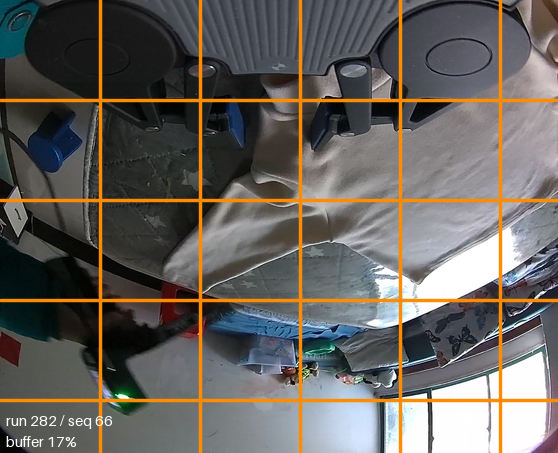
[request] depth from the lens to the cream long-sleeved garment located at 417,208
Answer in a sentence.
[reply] Along the camera's viewing axis, the cream long-sleeved garment located at 417,208 is 0.22 meters out.
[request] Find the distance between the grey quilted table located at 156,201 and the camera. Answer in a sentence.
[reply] The range from the camera to the grey quilted table located at 156,201 is 0.23 meters.
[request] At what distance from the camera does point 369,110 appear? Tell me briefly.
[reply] Looking through the camera, point 369,110 is about 0.08 meters away.
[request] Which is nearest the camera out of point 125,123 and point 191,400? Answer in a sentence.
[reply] Of point 125,123 and point 191,400, the lower depth value goes to point 125,123.
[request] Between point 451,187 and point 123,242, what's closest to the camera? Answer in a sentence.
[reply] Looking at point 451,187 and point 123,242, the camera sits closer to point 451,187.
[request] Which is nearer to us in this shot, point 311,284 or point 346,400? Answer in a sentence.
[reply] From the camera's viewpoint, the closer of point 311,284 and point 346,400 is point 311,284.
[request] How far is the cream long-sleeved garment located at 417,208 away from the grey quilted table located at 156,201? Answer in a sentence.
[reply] Going straight from the cream long-sleeved garment located at 417,208 to the grey quilted table located at 156,201 covers 0.25 meters.
